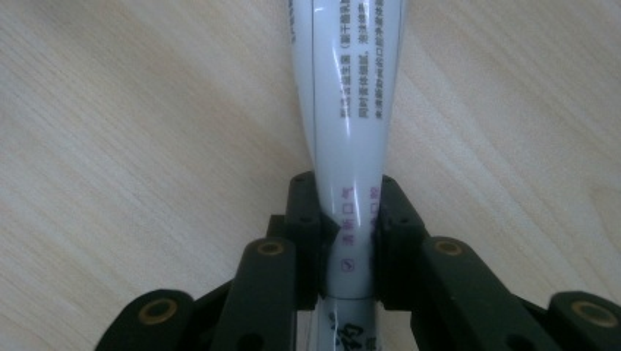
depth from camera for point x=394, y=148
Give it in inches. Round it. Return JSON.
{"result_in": 4}
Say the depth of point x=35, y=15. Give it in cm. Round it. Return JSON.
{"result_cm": 11}
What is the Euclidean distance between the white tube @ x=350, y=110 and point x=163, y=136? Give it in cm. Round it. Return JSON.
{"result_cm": 7}
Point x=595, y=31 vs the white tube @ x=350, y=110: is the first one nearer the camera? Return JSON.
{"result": false}
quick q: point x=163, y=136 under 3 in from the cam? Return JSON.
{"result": false}
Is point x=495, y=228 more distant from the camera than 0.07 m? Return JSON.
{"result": true}
